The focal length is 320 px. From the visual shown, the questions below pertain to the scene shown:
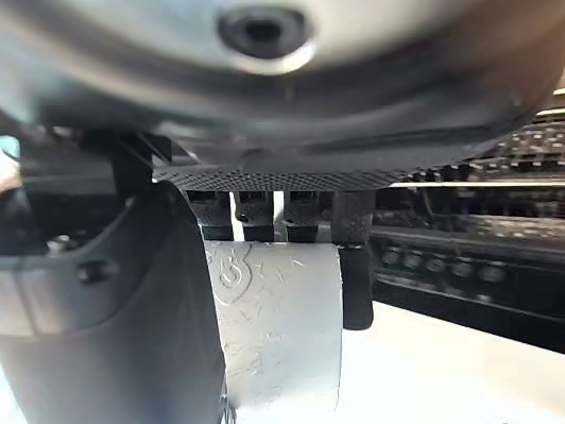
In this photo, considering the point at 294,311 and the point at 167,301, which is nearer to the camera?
the point at 167,301

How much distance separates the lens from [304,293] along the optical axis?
11.2 cm

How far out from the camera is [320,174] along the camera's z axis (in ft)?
0.240

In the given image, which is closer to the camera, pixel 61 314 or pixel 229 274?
pixel 61 314

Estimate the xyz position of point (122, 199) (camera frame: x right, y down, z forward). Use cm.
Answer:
(-2.6, -0.2, 5.2)

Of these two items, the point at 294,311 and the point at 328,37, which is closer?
the point at 328,37

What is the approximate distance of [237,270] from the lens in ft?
0.378

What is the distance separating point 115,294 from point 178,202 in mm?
21

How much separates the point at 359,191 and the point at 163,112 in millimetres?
68

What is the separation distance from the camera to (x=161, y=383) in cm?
5.9

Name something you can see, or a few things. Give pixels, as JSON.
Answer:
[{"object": "cup", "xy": [277, 325]}]

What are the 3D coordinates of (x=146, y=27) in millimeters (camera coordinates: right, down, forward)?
(-17, -22, 41)

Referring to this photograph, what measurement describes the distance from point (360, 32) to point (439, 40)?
0.011 meters

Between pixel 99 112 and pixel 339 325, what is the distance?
0.313ft

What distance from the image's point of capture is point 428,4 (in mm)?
41

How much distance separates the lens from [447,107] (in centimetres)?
5.3

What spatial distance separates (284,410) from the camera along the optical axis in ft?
0.342

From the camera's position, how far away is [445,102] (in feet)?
0.171
